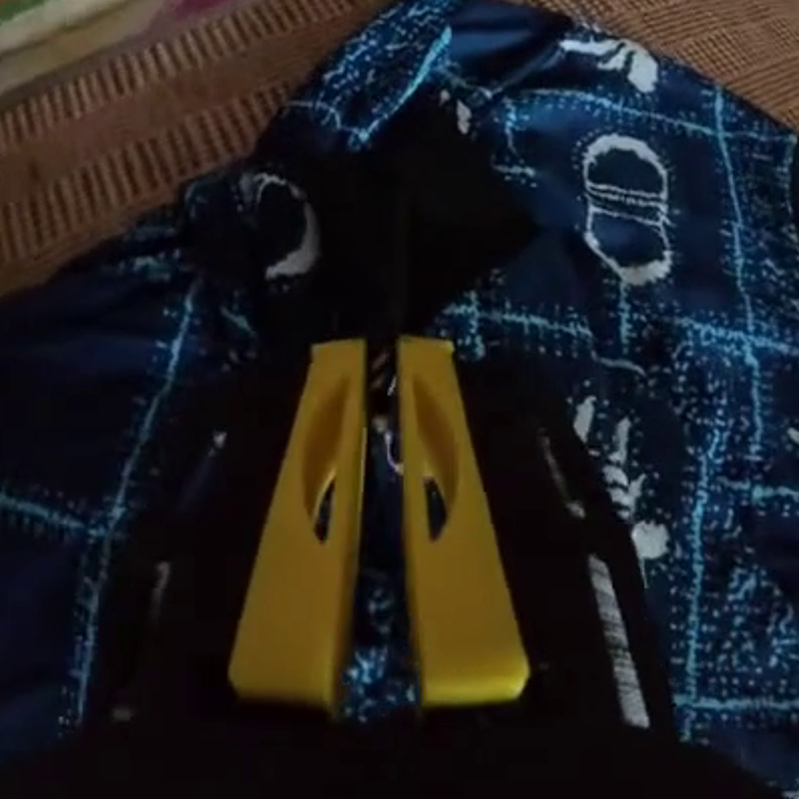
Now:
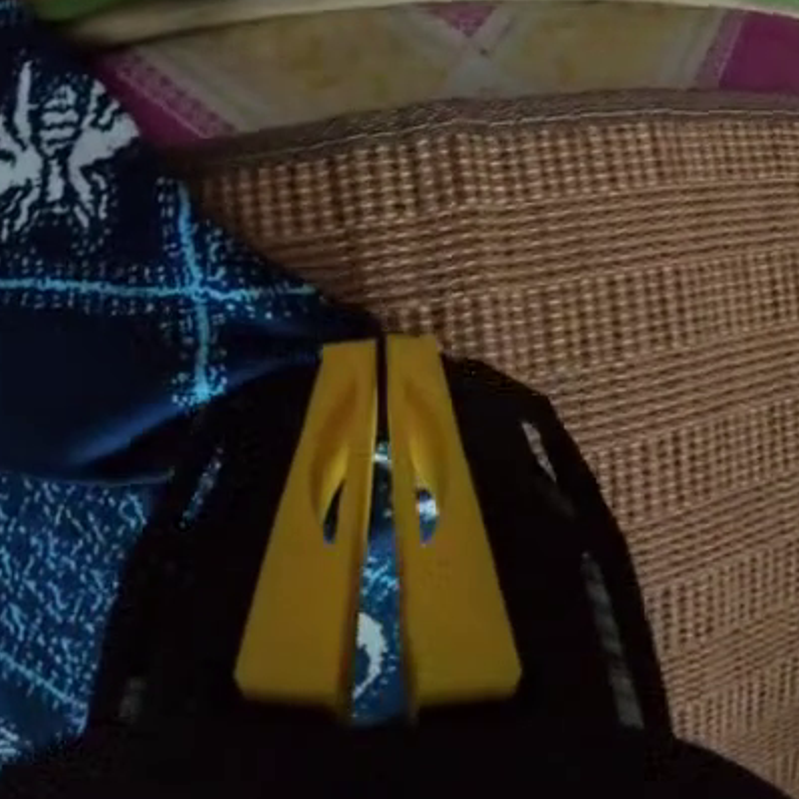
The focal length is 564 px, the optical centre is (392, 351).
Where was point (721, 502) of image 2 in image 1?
[689, 53]
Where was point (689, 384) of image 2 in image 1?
[632, 5]
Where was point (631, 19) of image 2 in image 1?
out of view
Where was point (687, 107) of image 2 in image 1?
out of view
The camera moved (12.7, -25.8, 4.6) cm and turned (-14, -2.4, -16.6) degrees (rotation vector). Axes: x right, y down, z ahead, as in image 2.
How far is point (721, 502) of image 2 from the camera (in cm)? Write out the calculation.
Match in image 1: (689, 53)
Lens distortion: too large to triangulate
Depth by eye ≈ 20.6 cm
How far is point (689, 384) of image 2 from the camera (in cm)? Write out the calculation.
Match in image 1: (632, 5)
Lens distortion: too large to triangulate
Depth by eye ≈ 20.8 cm
